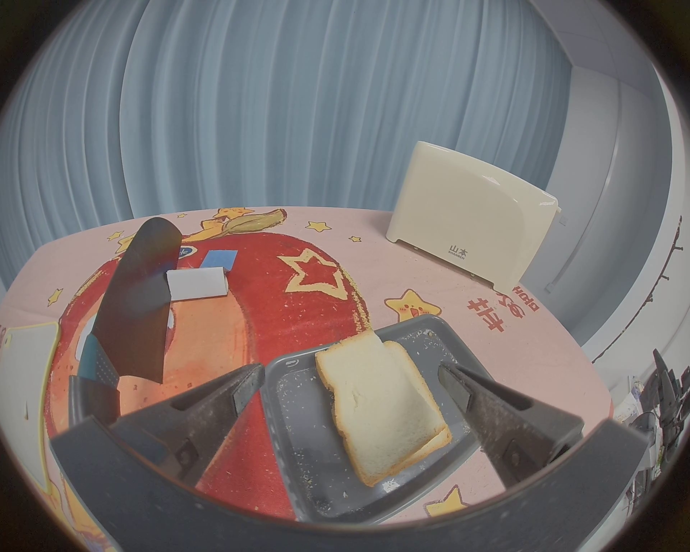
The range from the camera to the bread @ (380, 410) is 3.6 inches.
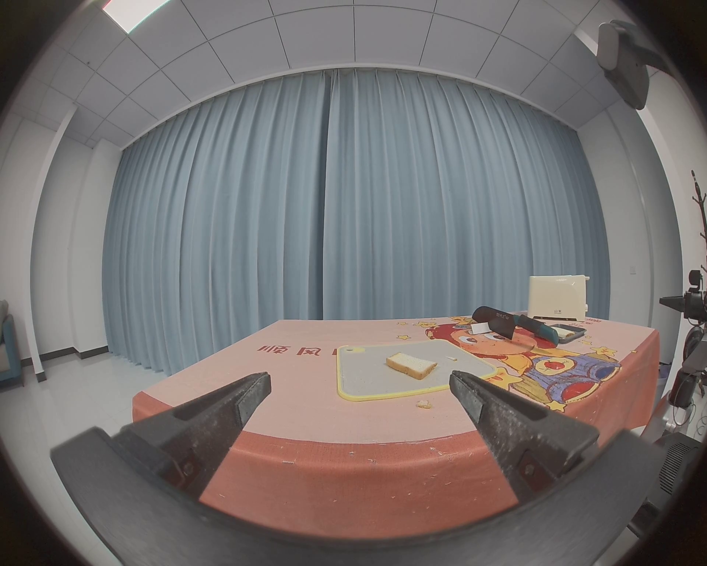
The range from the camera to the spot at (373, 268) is 48.1 inches.
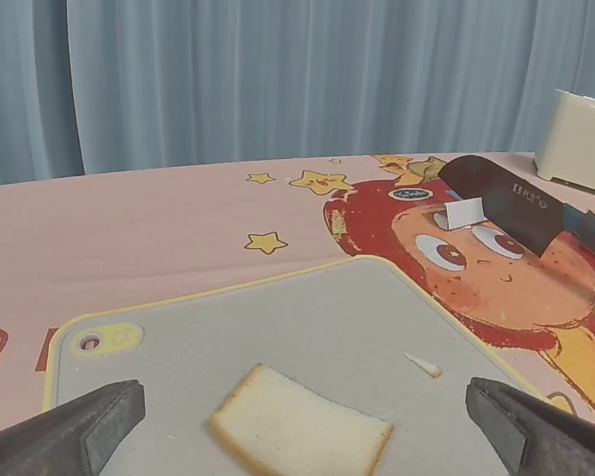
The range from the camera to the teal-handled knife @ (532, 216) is 12.0 inches.
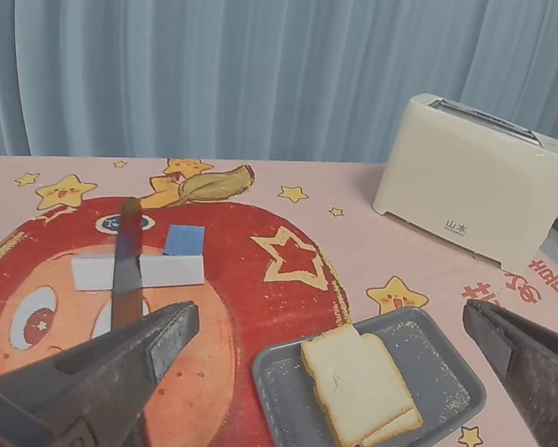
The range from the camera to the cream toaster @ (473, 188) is 10.9 inches.
